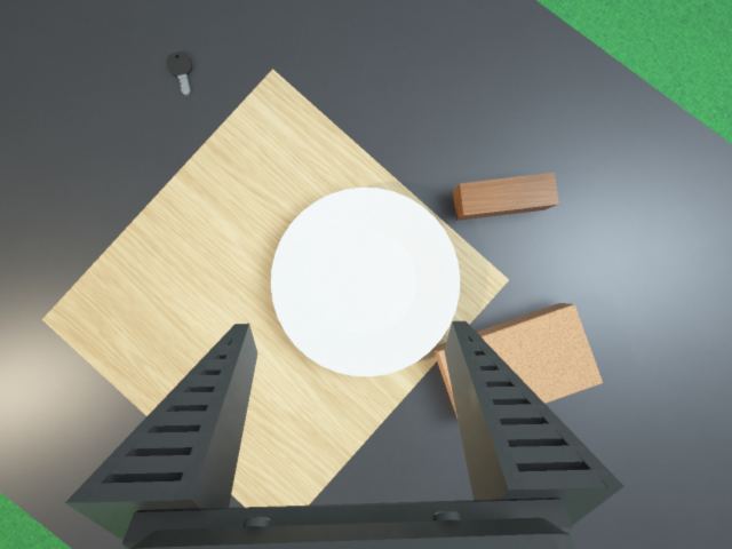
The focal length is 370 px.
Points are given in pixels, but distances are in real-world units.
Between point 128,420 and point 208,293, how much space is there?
144 millimetres

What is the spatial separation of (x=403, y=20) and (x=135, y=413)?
1.525 ft

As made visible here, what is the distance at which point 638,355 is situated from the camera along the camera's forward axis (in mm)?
354

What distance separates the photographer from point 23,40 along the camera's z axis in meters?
0.363

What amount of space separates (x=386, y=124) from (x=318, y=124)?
66 mm

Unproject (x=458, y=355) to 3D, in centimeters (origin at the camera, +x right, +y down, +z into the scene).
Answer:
(2.7, 2.3, 10.7)

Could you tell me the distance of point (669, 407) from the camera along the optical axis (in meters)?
0.352

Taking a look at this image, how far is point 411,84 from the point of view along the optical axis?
361mm

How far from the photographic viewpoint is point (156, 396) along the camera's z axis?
0.353 meters

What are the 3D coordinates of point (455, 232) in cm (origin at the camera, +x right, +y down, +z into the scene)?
(8.7, -4.1, 35.7)

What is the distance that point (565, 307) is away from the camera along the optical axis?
1.082 ft

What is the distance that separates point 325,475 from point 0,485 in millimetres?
312

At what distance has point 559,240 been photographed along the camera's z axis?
1.171 feet

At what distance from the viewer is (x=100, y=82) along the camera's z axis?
1.186 ft

